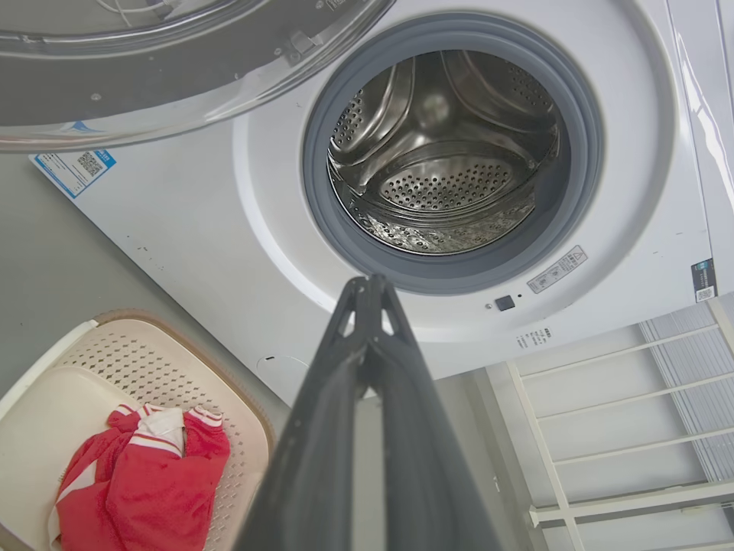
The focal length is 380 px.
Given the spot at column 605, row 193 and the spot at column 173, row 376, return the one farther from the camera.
the spot at column 173, row 376
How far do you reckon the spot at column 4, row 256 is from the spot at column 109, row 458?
0.278 metres
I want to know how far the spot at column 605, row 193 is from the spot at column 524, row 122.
0.354 metres
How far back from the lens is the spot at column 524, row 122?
0.713 metres
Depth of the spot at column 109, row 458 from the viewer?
0.425 metres
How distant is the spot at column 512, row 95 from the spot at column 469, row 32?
0.386 metres
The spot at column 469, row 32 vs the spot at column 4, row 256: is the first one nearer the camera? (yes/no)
yes
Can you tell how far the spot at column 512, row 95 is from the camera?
0.687 metres
